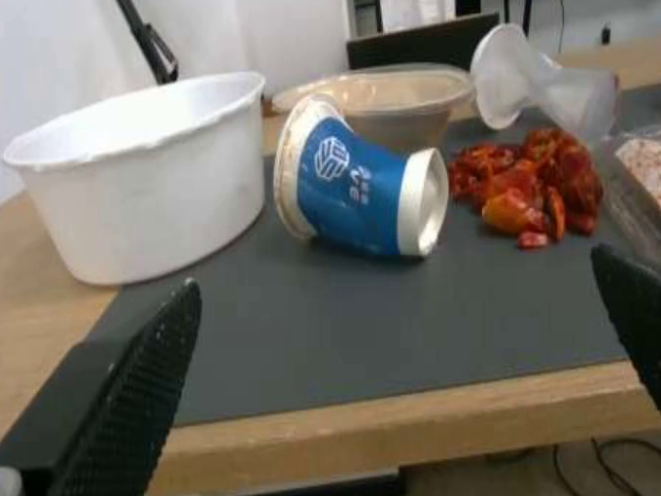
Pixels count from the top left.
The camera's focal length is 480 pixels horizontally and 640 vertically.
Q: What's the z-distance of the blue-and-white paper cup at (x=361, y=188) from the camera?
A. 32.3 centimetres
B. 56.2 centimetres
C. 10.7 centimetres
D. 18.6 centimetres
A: A
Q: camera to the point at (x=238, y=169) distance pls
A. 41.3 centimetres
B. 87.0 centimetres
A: A
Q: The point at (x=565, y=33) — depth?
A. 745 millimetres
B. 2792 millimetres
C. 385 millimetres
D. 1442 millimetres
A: B
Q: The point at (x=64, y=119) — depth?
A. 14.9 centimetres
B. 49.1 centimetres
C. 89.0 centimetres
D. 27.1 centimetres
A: B
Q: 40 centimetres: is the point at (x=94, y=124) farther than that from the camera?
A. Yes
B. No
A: A
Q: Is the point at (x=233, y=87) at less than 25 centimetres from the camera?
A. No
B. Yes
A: A
